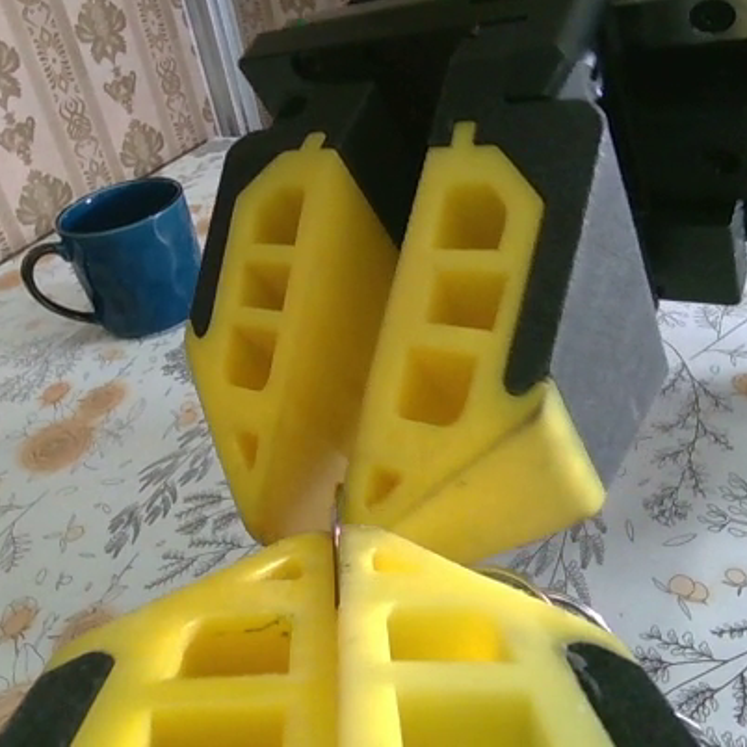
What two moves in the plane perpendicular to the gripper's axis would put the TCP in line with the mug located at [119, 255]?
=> The alignment correction needed for the mug located at [119, 255] in the gripper's own frame is 0.135 metres left and 0.103 metres down.
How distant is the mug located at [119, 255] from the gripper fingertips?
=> The fingertips are 0.397 metres from the mug located at [119, 255].
